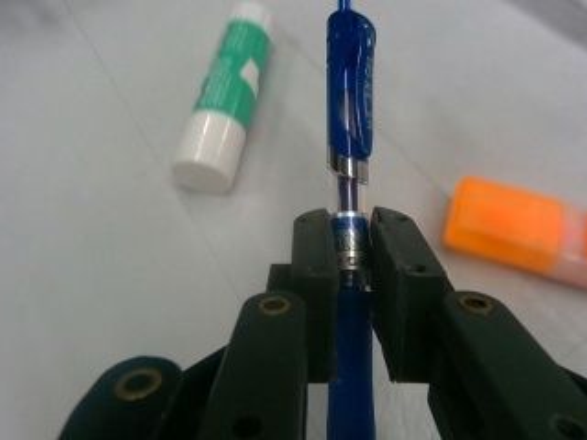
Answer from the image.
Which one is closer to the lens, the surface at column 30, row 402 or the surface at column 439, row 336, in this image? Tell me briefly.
That's the surface at column 439, row 336.
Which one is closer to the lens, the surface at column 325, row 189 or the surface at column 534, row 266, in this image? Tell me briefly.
That's the surface at column 534, row 266.
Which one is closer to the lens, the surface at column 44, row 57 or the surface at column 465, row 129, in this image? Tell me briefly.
That's the surface at column 465, row 129.
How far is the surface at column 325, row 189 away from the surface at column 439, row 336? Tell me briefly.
Around 4.3 inches, point to point.
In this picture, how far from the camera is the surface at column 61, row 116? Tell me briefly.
Roughly 8.4 inches from the viewpoint.
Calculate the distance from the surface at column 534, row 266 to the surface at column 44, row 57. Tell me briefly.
Straight line: 10.7 inches.
